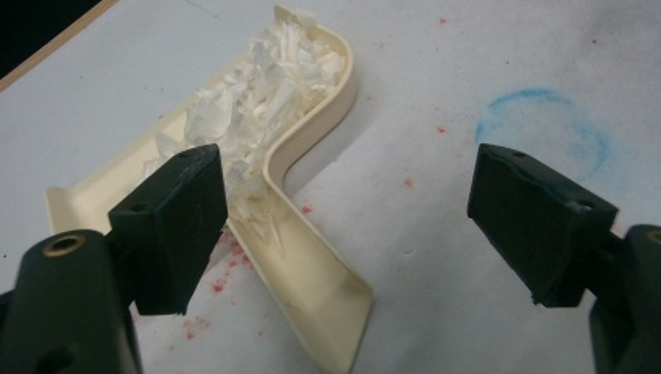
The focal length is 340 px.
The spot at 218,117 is 2.3 centimeters above the table.
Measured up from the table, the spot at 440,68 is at 0.0 centimeters.
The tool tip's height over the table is 3.8 centimeters.
